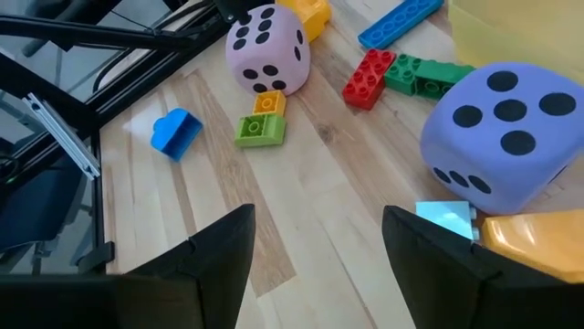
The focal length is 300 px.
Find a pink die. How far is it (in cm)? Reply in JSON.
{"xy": [268, 50], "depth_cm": 31.0}
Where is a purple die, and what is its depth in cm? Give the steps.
Pixel: (504, 136)
Edges: (460, 81), (553, 177)
Apparent size = √((553 − 460)² + (177 − 81)²) = 134 px
Actual size ≈ 8.1 cm
Distance from the camera = focal length × actual size / apparent size = 300 × 8.1 / 134 = 18.1 cm
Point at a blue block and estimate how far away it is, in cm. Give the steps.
Pixel: (177, 127)
Edges: (160, 151), (187, 112)
Apparent size = √((187 − 160)² + (151 − 112)²) = 47 px
Actual size ≈ 6.2 cm
Distance from the camera = focal length × actual size / apparent size = 300 × 6.2 / 47 = 39.6 cm
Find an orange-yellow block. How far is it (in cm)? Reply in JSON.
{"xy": [538, 238], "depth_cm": 19.0}
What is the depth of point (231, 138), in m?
0.385
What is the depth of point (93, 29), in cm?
41.6
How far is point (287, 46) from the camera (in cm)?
31.5
